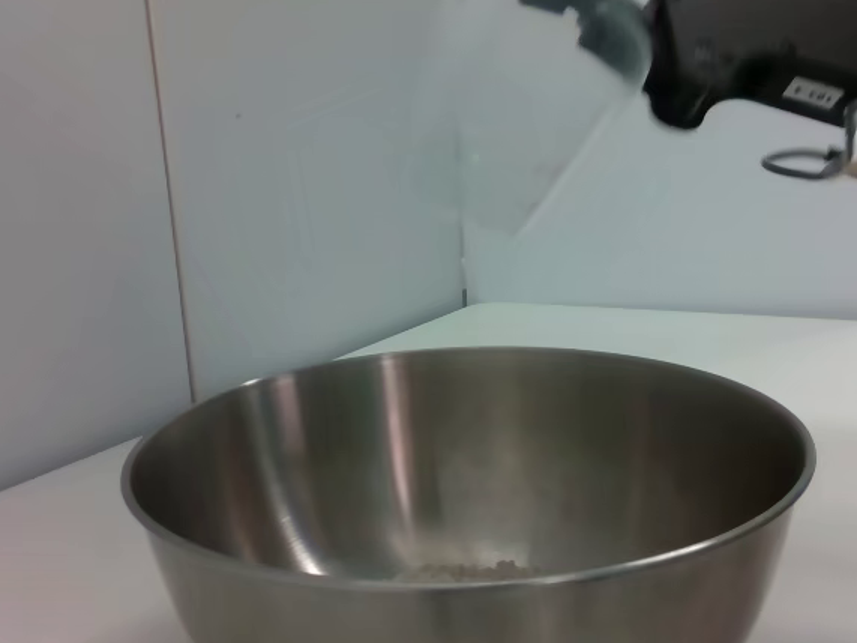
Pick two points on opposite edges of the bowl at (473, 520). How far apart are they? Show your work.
Actual span ≈ 17.6 cm
Edges: (134, 515), (790, 515)
Apparent span = 790 - 134 = 656 px
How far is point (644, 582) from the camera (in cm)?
21.4
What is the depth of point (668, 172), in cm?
86.3
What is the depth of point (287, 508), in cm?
37.6
